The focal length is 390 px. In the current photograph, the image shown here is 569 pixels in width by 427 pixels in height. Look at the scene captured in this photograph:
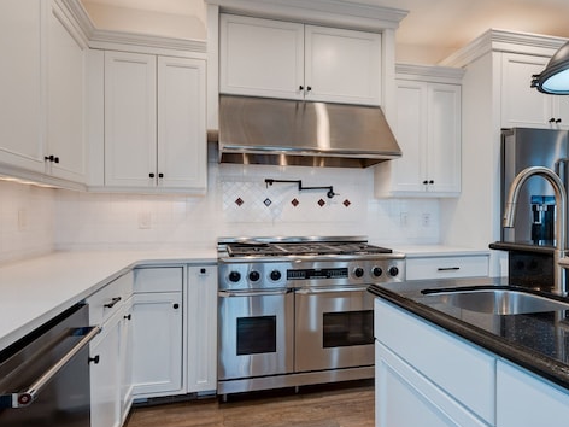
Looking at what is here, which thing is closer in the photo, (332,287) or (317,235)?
(332,287)

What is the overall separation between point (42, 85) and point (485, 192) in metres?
2.89

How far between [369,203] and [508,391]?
2.62 meters

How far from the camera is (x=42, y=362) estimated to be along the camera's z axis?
3.96 ft

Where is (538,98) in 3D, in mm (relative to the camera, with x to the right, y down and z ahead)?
(1998, -907, 2879)

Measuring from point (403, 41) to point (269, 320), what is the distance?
275 cm

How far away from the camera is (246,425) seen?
225 cm

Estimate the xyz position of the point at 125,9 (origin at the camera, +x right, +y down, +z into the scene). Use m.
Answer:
(-1.19, -1.55, 3.08)

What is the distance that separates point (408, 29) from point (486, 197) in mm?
1582

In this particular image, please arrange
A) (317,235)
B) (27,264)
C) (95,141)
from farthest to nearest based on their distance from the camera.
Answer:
(317,235)
(95,141)
(27,264)

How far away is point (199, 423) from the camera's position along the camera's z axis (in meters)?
2.27

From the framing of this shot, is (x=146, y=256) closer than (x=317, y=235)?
Yes

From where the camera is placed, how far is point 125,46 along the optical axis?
107 inches

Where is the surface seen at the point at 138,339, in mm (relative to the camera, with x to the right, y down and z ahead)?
(-872, 760, 2424)

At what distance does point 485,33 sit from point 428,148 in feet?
3.11

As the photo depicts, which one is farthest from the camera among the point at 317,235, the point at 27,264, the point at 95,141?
the point at 317,235

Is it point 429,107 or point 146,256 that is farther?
point 429,107

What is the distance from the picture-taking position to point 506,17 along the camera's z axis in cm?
295

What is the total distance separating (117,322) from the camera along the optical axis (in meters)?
2.06

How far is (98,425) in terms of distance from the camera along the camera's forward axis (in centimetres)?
171

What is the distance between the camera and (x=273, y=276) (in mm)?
2506

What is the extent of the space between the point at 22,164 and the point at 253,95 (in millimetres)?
1506

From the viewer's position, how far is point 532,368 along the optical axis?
685 mm
